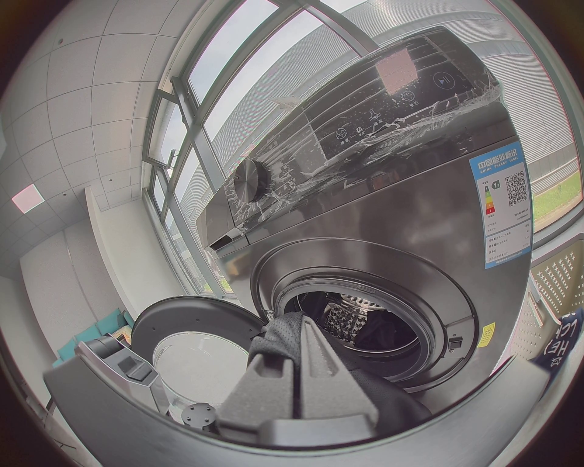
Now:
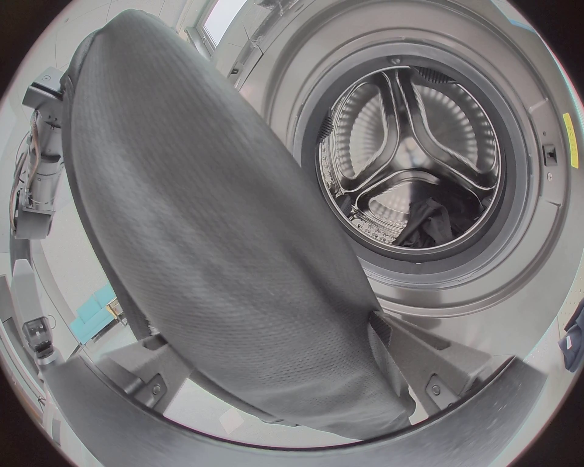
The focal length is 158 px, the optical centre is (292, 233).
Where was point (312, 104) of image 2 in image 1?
[291, 296]
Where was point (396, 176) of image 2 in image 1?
hidden
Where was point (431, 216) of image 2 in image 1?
[380, 328]
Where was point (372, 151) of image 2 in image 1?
hidden
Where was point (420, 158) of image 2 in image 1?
hidden
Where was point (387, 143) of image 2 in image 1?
hidden
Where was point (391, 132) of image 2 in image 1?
hidden
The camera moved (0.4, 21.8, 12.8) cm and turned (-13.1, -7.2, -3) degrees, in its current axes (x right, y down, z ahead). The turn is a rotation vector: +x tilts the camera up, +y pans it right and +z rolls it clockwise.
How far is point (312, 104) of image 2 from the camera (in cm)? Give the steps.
Same point in image 1: (291, 296)
Lens distortion: too large to triangulate
Estimated depth ≈ 16.8 cm
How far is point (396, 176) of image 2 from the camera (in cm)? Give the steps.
Same point in image 1: hidden, so can't triangulate
Estimated depth ≈ 38.2 cm
